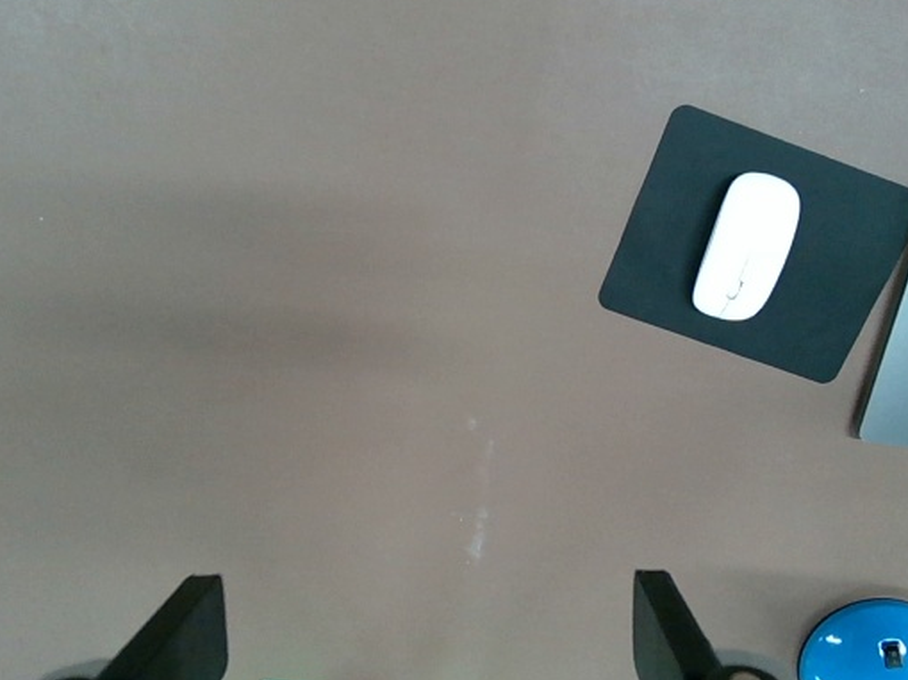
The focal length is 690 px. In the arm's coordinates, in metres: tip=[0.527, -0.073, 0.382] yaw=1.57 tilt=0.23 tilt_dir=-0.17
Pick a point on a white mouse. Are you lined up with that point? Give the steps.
White mouse: at (753, 231)
Where the gripper would land: (481, 249)
Offset right in the picture ≈ 0.199 m
Offset up in the picture ≈ 0.017 m
Picture right, in the arm's axes = (cos(yaw), sin(yaw)) = (cos(1.57), sin(1.57)) = (0.001, 1.000)
Picture up, in the arm's axes = (-sin(yaw), cos(yaw)) = (-1.000, 0.001)
Move = offset right · picture right + offset up · picture up = 0.199 · (0.001, 1.000) + 0.017 · (-1.000, 0.001) = (-0.017, 0.199) m
Goal = tip + move = (0.527, -0.073) + (-0.017, 0.199) = (0.510, 0.126) m
Distance to move = √((-0.017)² + 0.199²) = 0.200 m
Lined up (within 0.02 m)? 0.200 ≥ 0.02, so no
